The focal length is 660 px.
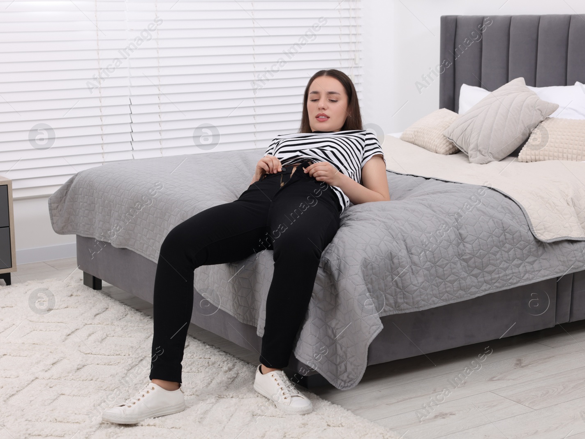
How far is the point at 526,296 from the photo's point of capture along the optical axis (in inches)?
84.0

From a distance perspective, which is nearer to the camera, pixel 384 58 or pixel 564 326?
pixel 564 326

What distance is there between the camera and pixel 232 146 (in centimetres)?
411

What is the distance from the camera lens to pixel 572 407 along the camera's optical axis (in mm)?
1799

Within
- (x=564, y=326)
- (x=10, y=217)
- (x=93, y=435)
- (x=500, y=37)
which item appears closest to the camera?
(x=93, y=435)

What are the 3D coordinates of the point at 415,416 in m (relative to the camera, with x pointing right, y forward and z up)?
(0.33, 1.77, -0.52)

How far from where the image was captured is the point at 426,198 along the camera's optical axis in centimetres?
211

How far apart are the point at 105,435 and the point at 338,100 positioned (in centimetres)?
126

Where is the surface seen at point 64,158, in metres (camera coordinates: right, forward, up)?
(-1.23, 3.57, 0.33)

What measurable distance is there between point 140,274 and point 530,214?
138cm

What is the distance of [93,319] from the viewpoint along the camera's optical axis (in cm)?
254

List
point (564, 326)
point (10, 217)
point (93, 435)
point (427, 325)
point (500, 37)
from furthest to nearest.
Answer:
point (500, 37), point (10, 217), point (564, 326), point (427, 325), point (93, 435)

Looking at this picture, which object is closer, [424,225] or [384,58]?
[424,225]

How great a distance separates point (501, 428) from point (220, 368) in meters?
0.84

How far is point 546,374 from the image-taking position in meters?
2.02

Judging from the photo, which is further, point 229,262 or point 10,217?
point 10,217

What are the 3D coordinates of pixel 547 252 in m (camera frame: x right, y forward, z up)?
(0.80, 2.08, -0.10)

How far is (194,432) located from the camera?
1648 millimetres

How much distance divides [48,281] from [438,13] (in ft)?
8.97

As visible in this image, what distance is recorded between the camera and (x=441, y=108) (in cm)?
391

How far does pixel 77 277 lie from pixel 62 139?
843 millimetres

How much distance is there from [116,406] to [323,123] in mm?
1115

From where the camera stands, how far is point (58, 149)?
3544 millimetres
